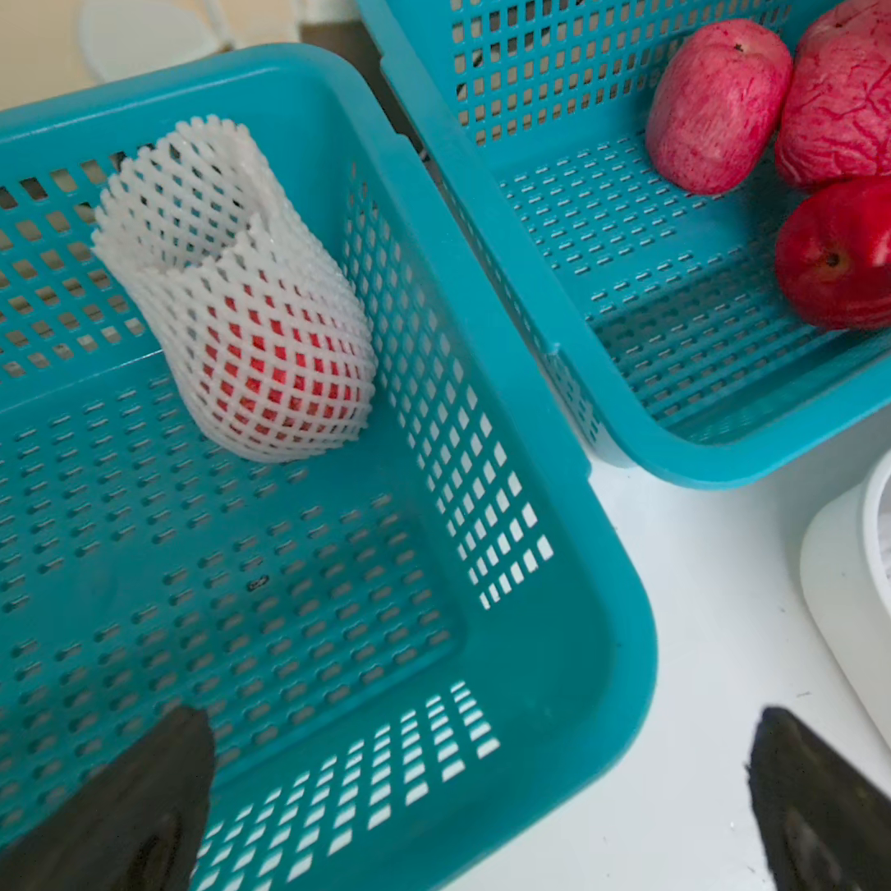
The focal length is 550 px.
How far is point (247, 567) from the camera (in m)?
0.24
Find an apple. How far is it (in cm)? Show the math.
Location: (727, 74)
Edge pixels: (661, 78), (772, 131)
Apparent size = sqrt((772 - 661)^2 + (131 - 78)^2) = 123 px
Physical size ≈ 6.6 cm
Depth = focal length * physical size / apparent size = 550 * 6.6 / 123 = 29.5 cm
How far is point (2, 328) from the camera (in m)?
0.23
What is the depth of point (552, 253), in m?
0.32
